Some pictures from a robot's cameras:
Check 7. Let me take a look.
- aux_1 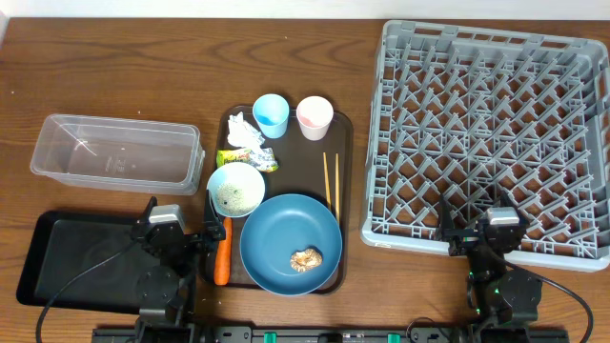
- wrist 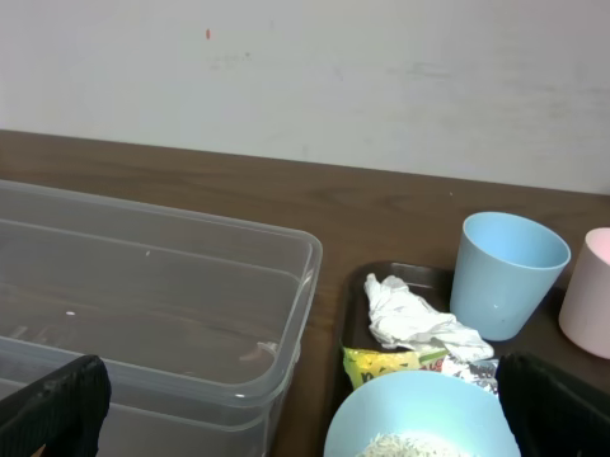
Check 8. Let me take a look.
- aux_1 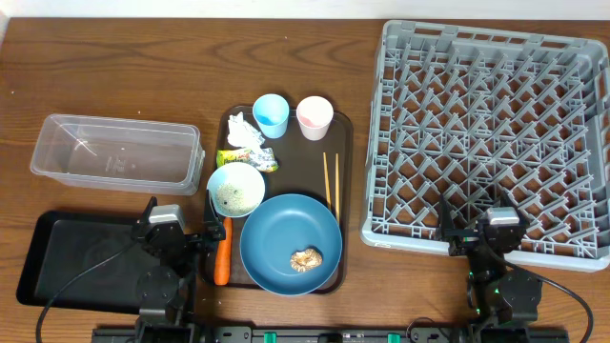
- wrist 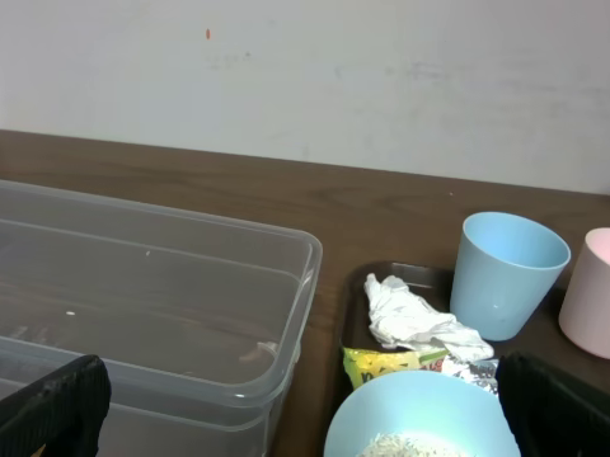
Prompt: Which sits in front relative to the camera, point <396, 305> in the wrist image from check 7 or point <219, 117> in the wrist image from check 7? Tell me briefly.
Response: Pretty sure it's point <396, 305> in the wrist image from check 7.

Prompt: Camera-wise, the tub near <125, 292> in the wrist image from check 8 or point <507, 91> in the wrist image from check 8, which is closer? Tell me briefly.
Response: The tub near <125, 292> in the wrist image from check 8 is in front.

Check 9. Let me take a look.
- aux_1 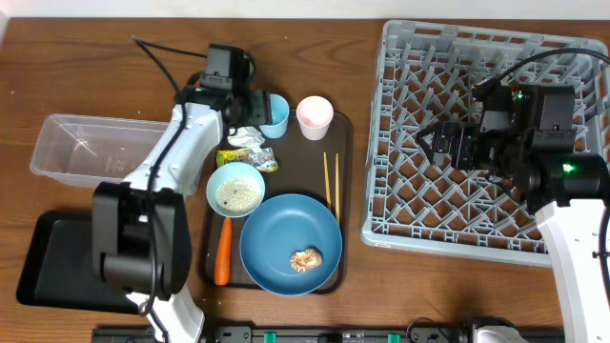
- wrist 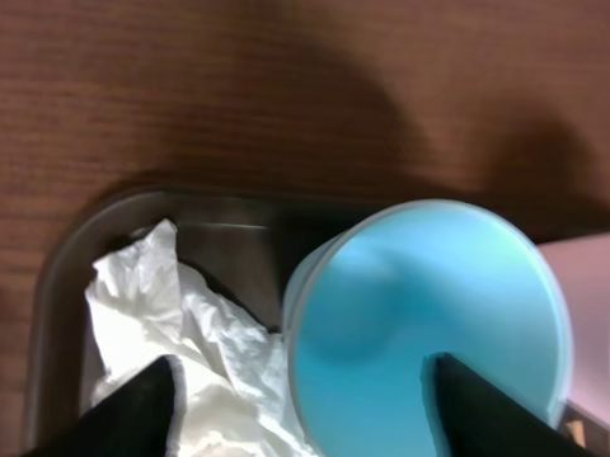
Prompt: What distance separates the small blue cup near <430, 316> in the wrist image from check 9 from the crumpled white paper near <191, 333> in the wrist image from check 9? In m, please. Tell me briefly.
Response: Close to 0.091 m.

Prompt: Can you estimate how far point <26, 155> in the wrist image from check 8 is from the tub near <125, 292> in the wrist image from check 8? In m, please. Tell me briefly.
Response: It's about 0.381 m.

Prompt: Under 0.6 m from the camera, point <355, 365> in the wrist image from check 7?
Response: Yes

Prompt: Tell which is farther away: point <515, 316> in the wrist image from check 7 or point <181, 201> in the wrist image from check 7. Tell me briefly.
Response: The more distant is point <181, 201> in the wrist image from check 7.

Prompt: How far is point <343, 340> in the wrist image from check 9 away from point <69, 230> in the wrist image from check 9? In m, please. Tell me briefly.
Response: Best guess: 0.123 m.

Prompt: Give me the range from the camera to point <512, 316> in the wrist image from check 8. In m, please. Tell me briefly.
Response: Estimated at 0.306 m.

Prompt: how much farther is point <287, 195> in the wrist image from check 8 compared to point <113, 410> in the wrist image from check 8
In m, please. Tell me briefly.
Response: Roughly 0.333 m farther from the camera.

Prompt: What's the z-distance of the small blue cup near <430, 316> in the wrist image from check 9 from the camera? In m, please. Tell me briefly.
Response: 0.160 m.

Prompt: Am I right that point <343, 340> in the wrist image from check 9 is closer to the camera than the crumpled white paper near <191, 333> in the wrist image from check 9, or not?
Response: No

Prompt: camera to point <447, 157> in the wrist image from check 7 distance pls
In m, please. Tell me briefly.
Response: Looks like 0.590 m.

